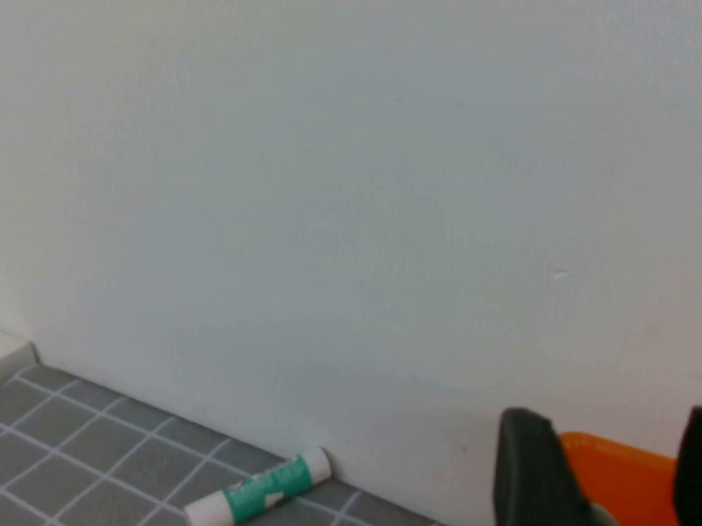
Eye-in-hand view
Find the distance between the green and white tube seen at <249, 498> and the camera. 0.381 m.
